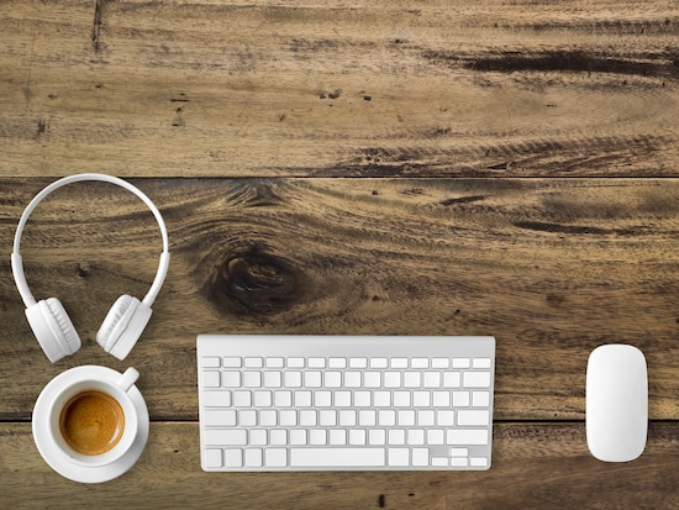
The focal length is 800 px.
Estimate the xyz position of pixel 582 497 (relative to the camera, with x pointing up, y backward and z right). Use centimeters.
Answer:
(-31, -101, 31)

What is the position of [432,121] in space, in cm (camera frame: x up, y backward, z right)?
(17, -101, 12)

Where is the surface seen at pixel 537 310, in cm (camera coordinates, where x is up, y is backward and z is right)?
(-7, -101, 25)

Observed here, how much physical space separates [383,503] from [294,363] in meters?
0.22

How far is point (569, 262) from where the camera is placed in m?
1.01

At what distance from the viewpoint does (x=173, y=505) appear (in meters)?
1.00

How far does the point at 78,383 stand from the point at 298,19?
52 cm

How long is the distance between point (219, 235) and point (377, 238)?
20 cm

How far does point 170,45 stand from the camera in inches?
39.2

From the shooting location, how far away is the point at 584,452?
1.01 metres

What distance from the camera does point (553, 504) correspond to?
39.8 inches

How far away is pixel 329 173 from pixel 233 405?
0.31m

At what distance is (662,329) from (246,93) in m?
0.61

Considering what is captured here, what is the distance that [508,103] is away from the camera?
1.01 m

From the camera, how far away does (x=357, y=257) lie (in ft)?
3.31

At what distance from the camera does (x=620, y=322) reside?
1011 millimetres

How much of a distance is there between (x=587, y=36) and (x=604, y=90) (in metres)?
0.07

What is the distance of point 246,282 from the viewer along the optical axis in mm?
1005
